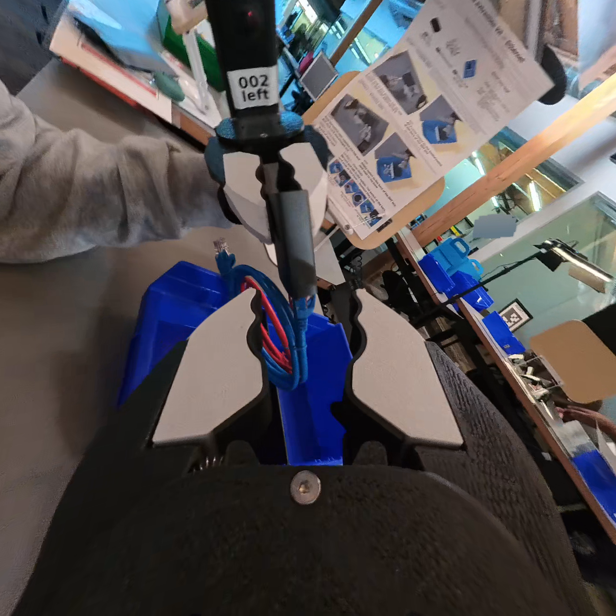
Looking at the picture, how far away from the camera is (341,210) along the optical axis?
599 mm

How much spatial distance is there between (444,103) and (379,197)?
0.721 feet

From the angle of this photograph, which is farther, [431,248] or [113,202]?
[431,248]

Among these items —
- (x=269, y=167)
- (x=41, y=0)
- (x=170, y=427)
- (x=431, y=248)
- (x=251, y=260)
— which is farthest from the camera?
(x=431, y=248)

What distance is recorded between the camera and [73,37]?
44.7 cm

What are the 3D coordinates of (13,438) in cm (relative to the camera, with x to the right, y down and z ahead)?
(-23.1, 10.2, 20.3)

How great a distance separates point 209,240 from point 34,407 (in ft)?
1.14

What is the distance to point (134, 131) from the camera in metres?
0.51

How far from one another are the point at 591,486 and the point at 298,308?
5.753 feet

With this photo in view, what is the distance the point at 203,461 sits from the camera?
62 millimetres

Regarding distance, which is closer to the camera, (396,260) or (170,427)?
(170,427)

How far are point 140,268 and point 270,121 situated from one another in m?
0.26

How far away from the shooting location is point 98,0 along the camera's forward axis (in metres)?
0.60

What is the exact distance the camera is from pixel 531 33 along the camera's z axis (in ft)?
1.69

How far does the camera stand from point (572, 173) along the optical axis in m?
3.09

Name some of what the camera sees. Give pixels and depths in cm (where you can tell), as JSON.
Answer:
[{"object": "blue cable plug", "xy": [301, 306]}, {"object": "loose blue plug", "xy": [221, 253], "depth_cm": 20.9}, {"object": "blue bin", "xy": [173, 316], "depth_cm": 33.8}, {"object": "printed instruction sheet", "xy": [416, 116], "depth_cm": 54.8}, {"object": "grey table", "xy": [50, 333], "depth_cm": 25.2}]

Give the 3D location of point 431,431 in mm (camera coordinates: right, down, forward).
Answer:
(30, 30, 64)

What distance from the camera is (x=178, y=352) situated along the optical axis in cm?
8.7
